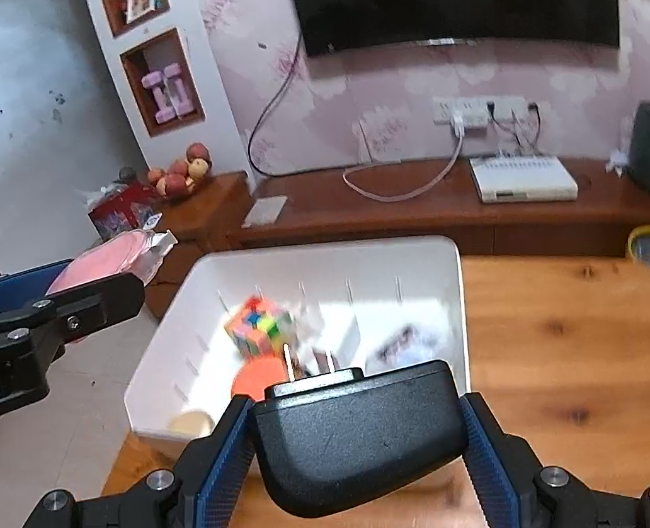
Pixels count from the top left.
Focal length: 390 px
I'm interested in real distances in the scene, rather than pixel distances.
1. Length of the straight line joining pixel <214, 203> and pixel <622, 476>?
50.0in
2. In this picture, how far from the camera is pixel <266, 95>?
53.3in
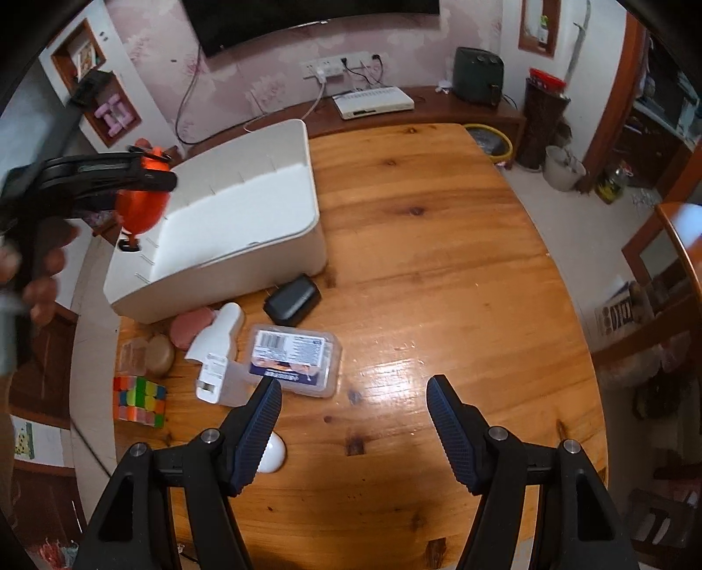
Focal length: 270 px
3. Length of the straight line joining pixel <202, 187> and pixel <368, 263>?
12.9in
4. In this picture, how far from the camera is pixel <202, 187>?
14.8in
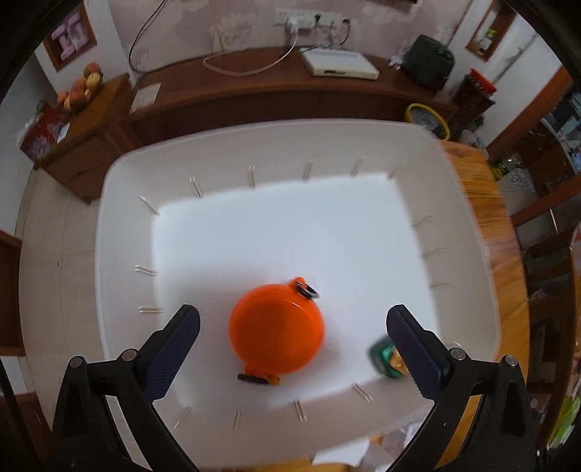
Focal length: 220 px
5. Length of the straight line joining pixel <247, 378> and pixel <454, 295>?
9.3in
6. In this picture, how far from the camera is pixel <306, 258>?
8.8in
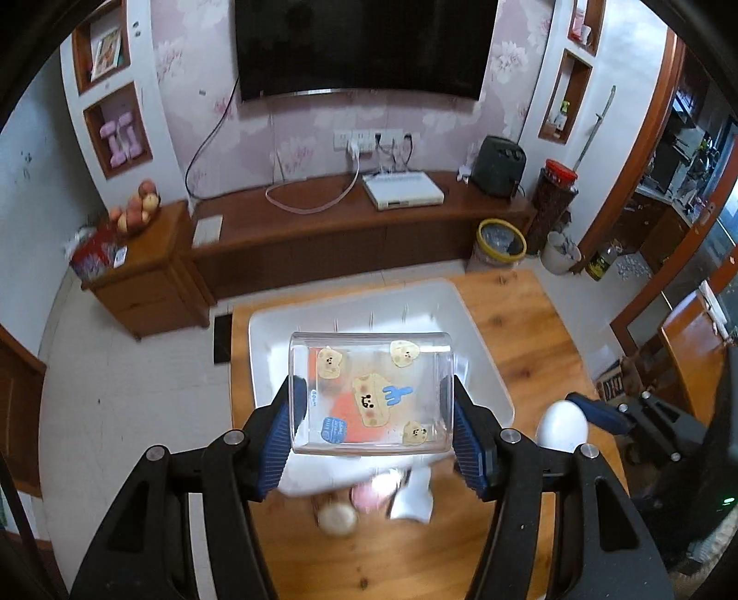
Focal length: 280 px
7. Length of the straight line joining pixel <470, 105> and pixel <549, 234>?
36.6in
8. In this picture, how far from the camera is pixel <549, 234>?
58.8in
